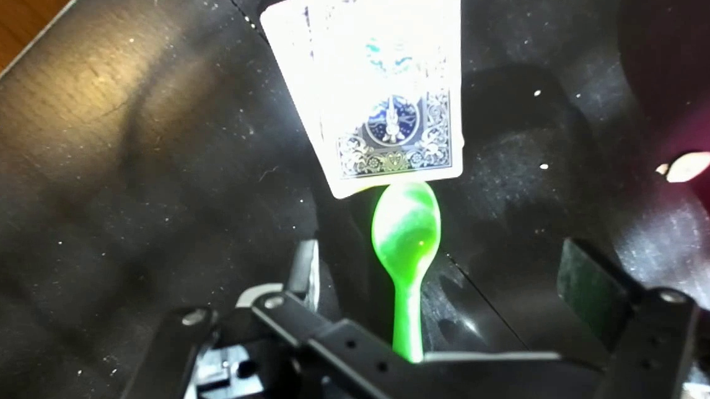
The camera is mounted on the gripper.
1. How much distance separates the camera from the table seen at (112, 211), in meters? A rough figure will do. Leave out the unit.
0.22
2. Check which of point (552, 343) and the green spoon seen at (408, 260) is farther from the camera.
point (552, 343)
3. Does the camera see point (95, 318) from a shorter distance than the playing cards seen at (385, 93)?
nope
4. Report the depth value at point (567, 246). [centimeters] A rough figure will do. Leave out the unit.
16
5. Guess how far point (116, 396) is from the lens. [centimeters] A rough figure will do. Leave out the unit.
25
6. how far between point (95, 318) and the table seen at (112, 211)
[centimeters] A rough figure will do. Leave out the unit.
6
